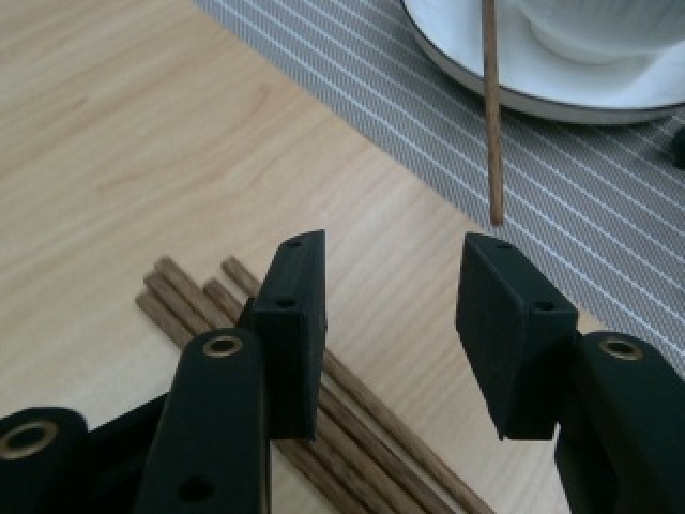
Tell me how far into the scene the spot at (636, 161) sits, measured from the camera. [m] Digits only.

0.222

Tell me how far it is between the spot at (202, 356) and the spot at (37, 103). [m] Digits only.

0.243

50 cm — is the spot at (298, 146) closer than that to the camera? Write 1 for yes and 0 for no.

1

